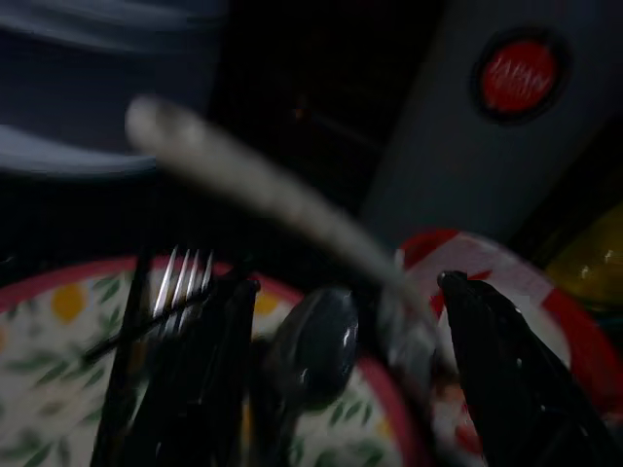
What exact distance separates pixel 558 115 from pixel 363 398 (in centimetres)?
19.4

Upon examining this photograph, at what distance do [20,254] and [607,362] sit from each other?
0.309 metres

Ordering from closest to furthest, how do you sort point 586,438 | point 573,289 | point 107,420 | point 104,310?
point 586,438
point 107,420
point 104,310
point 573,289

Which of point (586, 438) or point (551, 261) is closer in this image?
point (586, 438)

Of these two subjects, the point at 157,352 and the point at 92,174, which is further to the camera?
the point at 92,174

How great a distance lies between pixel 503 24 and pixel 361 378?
8.32 inches

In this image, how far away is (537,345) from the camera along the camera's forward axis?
0.077 meters

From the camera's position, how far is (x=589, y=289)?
0.349 metres

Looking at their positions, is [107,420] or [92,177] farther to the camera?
[92,177]

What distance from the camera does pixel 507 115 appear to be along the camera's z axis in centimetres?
23.9

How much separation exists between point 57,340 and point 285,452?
108 mm

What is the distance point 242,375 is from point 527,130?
0.228 m

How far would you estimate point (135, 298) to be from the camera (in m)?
0.188

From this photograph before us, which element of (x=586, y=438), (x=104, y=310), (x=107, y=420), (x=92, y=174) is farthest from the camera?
(x=92, y=174)

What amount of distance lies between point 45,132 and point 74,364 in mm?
157

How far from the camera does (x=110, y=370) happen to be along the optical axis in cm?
16.5

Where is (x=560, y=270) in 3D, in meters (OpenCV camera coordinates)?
(0.224, 0.035, 0.364)

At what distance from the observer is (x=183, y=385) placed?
0.067 m

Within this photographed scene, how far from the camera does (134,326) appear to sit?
0.179m

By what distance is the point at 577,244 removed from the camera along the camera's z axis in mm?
350

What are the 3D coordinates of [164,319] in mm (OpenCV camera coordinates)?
(-73, 41, 188)

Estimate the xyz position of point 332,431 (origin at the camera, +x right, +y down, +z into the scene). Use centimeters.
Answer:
(0.7, 9.0, 17.8)

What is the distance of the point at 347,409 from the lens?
0.186 metres
